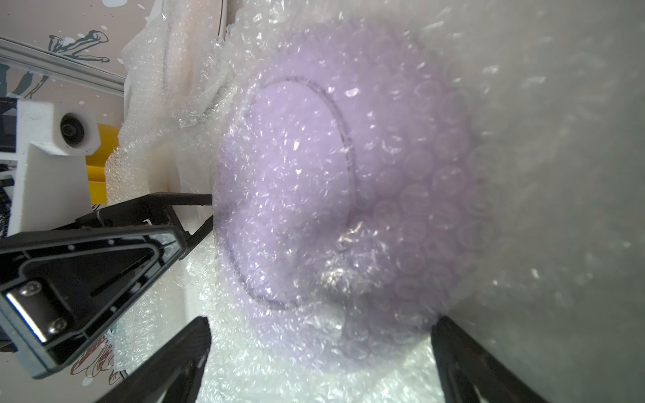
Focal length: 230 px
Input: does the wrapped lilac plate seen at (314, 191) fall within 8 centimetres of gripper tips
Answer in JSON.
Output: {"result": true}
